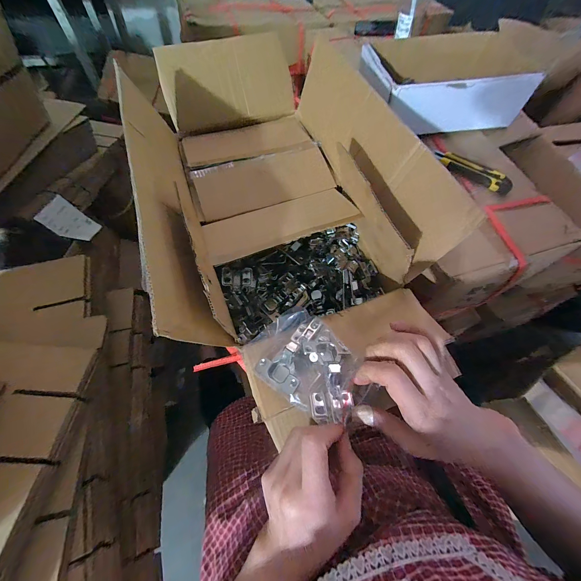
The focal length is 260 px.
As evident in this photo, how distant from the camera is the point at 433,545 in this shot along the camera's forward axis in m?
0.231

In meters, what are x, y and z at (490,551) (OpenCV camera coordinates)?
(0.174, 0.227, 0.227)

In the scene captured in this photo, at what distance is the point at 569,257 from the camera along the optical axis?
0.619 metres

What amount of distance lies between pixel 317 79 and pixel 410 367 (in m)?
0.587

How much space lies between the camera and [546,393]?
0.720m

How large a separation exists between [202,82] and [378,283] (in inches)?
21.82

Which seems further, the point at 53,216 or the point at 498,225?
the point at 53,216

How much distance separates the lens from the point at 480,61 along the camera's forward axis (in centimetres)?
60.7

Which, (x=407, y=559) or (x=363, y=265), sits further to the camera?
(x=363, y=265)

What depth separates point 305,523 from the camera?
0.679 feet

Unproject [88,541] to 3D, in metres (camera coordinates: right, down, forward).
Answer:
(-0.232, 0.289, 0.300)

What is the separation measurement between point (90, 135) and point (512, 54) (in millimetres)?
1107

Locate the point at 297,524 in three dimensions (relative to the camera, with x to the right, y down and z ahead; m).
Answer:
(0.006, 0.188, 0.209)

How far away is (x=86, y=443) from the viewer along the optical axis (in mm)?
336

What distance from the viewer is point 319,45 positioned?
50.2 centimetres

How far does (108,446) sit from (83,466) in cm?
5.9

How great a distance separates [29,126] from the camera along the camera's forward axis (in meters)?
0.620

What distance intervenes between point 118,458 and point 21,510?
127mm

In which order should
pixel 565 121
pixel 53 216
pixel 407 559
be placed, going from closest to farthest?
1. pixel 407 559
2. pixel 53 216
3. pixel 565 121

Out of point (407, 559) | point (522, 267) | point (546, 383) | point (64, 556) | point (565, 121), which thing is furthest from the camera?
point (565, 121)

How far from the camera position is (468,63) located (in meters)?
0.626

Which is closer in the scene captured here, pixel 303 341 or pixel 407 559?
pixel 407 559

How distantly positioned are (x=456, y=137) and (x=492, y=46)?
0.664 feet
